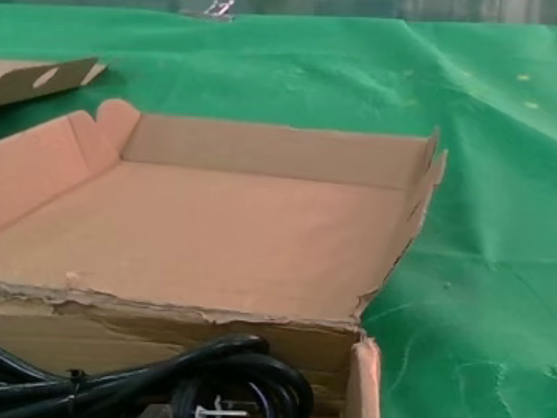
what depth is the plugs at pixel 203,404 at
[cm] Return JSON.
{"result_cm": 24.6}
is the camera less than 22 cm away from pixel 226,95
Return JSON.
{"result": false}
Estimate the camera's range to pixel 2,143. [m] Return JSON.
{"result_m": 0.376}
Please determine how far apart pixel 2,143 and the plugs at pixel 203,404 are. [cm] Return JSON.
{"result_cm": 21.7}
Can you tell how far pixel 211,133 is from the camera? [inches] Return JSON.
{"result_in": 18.5}
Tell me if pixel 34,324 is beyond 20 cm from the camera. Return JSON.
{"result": true}
